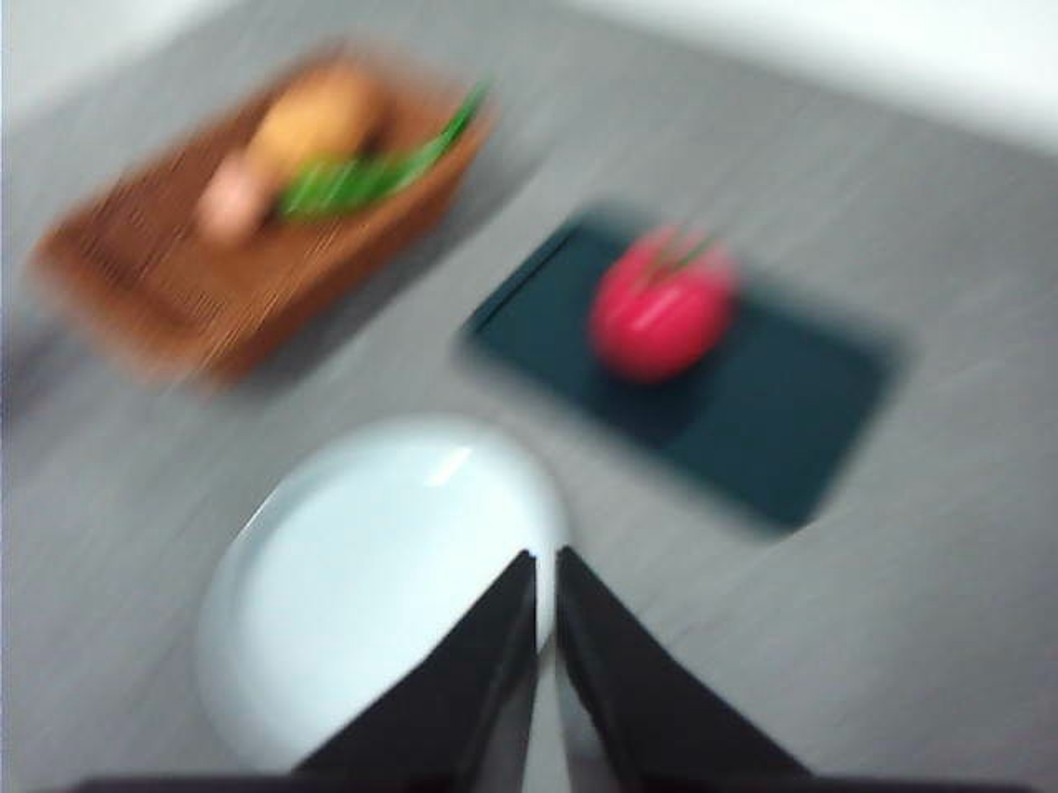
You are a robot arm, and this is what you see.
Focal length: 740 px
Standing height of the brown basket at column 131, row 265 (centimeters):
6.8
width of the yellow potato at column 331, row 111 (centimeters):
7.8
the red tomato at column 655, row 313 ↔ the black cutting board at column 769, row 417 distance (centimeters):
10.1
